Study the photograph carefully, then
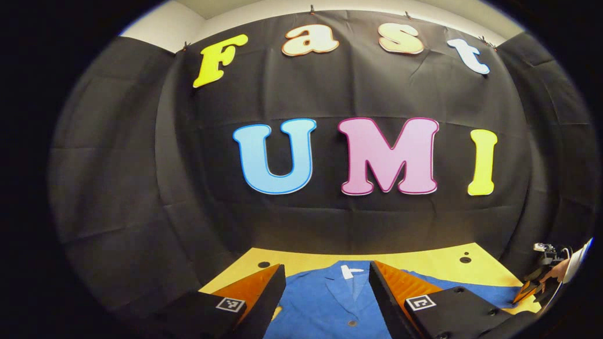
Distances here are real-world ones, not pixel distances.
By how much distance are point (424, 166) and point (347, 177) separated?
10.90 inches

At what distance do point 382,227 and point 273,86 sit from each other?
0.733m

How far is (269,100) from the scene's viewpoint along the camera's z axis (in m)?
0.640

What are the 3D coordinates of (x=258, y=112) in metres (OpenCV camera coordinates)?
(-0.166, -0.241, 0.658)

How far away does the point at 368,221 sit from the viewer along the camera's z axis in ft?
2.097

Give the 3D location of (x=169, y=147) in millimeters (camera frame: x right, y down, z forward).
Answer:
(-625, -134, 709)

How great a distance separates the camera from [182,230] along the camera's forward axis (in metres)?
0.720

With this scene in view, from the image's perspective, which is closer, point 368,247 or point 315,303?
point 315,303

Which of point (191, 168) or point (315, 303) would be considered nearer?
point (315, 303)

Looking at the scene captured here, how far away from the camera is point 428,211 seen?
1.829 ft

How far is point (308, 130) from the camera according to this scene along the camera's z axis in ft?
2.071

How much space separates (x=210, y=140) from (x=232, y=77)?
313 mm

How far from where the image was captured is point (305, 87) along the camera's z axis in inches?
23.72

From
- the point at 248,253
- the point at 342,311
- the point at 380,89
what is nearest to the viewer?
the point at 342,311

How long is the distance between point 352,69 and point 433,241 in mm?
816

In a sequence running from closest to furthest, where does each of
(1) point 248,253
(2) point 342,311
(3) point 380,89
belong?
(2) point 342,311 → (3) point 380,89 → (1) point 248,253

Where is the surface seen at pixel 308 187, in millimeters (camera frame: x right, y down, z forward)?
(26, 76, 677)

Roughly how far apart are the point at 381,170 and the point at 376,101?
0.270m

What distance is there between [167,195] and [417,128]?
1058mm

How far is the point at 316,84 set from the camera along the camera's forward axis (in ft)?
1.944

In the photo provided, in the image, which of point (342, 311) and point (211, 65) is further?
point (211, 65)

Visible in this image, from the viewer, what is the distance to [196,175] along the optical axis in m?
0.791

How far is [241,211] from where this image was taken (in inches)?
30.66
